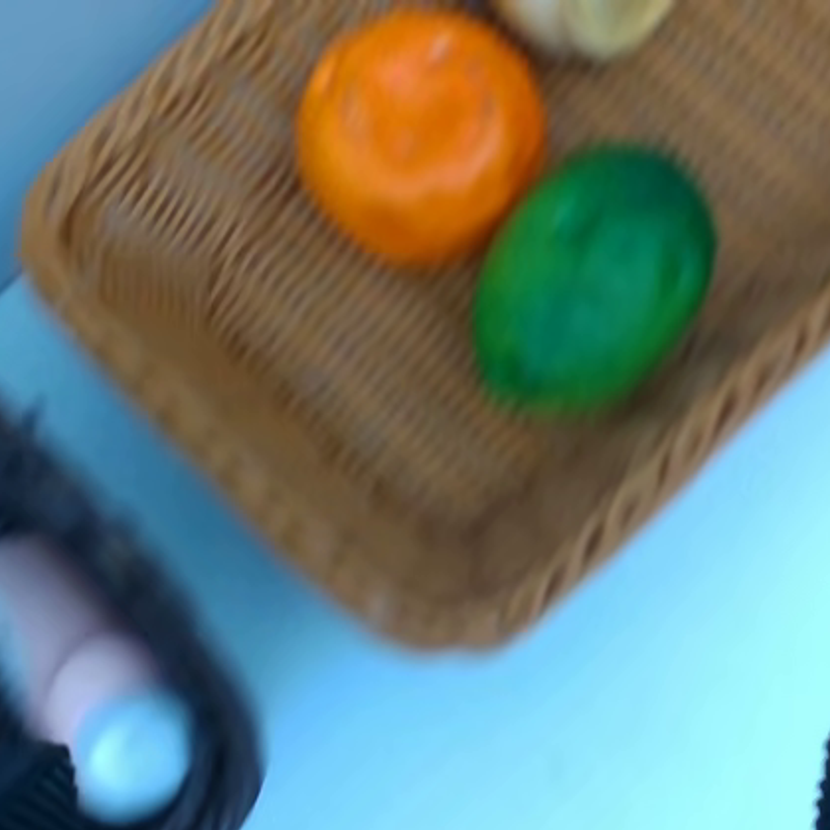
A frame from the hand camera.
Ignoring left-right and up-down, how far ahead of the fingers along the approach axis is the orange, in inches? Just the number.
9.5
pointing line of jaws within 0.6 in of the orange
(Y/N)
N
